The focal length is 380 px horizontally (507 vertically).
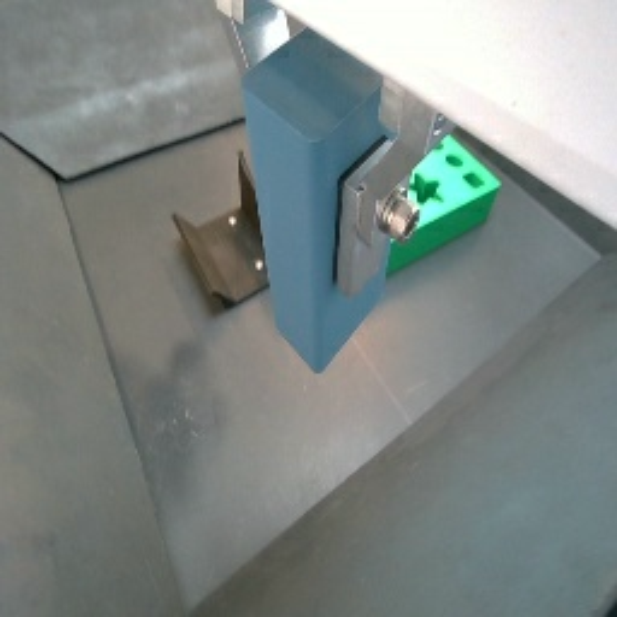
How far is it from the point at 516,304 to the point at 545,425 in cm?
22.6

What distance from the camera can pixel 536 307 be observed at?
488 mm

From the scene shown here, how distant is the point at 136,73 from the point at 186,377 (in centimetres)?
41.1

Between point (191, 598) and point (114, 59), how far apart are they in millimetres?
586

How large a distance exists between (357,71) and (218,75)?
0.616m

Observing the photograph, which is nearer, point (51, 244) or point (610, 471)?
point (610, 471)

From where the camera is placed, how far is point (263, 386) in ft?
1.347

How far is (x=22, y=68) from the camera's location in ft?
1.760

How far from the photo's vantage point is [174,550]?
32.7cm

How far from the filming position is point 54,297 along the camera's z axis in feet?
1.324

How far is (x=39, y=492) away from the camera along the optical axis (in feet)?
0.901

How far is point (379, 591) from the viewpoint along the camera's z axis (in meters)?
0.232

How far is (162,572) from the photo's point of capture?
30.4 cm

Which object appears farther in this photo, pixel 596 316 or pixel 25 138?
pixel 25 138

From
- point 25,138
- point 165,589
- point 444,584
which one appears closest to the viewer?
point 444,584

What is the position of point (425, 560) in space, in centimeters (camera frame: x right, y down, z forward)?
(7.9, 12.0, 23.7)

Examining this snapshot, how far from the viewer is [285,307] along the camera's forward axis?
0.162 metres

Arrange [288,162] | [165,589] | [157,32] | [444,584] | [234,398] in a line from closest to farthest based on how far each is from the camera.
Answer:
[288,162] < [444,584] < [165,589] < [234,398] < [157,32]

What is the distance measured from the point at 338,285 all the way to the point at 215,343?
1.030 ft

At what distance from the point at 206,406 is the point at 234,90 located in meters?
0.454

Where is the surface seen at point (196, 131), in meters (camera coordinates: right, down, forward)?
(-0.178, -0.225, 0.635)

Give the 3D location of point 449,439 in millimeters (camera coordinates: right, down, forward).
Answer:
(133, 89, 336)

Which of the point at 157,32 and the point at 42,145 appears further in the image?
the point at 157,32
